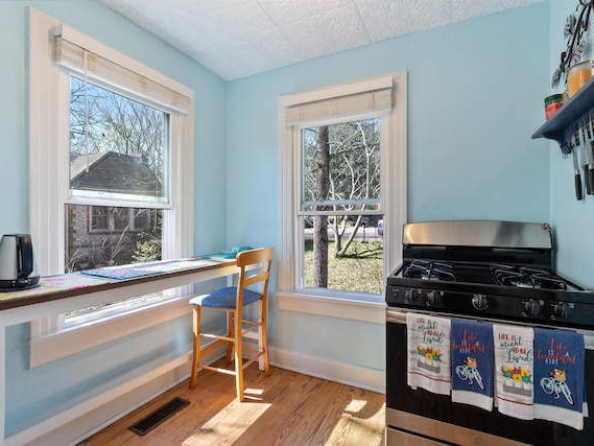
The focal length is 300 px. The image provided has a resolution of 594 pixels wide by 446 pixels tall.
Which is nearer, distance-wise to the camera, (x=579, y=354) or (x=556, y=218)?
(x=579, y=354)

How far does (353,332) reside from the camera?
85.0 inches

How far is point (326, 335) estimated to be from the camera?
2264 mm

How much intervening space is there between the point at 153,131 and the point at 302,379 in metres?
2.13

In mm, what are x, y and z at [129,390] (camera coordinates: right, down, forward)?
(-961, 964, 1754)

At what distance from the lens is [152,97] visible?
2049mm

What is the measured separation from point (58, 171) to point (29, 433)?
1.27m

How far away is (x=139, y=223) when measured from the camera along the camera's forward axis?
2.11 m

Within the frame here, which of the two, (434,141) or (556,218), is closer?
(556,218)

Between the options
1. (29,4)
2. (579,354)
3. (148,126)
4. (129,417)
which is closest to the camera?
(579,354)

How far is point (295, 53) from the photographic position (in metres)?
2.26

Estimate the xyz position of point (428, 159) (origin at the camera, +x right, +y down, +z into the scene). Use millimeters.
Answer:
(868, -419, 1941)

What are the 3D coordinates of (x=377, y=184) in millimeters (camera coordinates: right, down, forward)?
(589, -282, 2163)

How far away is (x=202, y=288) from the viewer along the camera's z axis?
245cm

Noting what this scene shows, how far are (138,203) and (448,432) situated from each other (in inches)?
84.3

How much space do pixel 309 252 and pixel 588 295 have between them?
1.68 meters

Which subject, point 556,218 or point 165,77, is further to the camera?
point 165,77

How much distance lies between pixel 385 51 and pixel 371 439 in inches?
95.4

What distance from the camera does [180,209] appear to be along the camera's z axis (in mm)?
2294

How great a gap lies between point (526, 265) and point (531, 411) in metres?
0.81

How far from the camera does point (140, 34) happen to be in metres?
1.99

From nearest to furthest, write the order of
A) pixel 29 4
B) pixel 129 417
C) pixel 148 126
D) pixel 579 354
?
1. pixel 579 354
2. pixel 29 4
3. pixel 129 417
4. pixel 148 126

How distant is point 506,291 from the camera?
1176mm
